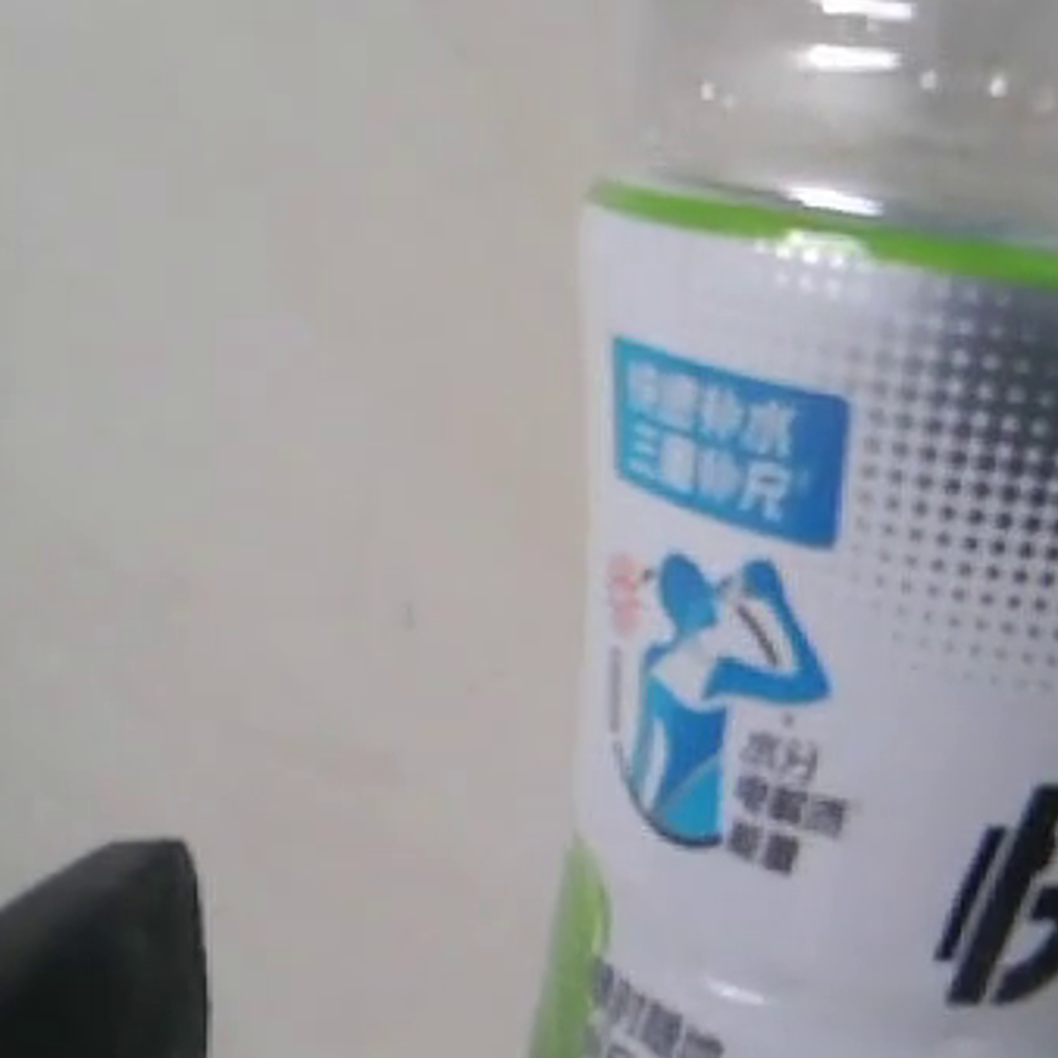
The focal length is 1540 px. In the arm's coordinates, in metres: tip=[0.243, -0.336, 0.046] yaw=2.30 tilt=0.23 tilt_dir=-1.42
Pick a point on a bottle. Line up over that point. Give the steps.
Bottle: pixel (1012, 236)
Spot straight below the gripper: (783, 960)
Error right in the image ≈ 0.015 m
Error up in the image ≈ 0.056 m
Image right, in the arm's axes = (cos(yaw), sin(yaw)) = (cos(2.30), sin(2.30)) = (-0.666, 0.746)
Image up, in the arm's axes = (-sin(yaw), cos(yaw)) = (-0.746, -0.666)
Move = error right · image right + error up · image up = 0.015 · (-0.666, 0.746) + 0.056 · (-0.746, -0.666) = (-0.052, -0.026) m
Target = tip + move = (0.243, -0.336) + (-0.052, -0.026) = (0.191, -0.362) m
Length of the move = √((-0.052)² + (-0.026)²) = 0.058 m
Already lined up (within 0.02 m)? 0.058 ≥ 0.02, so no
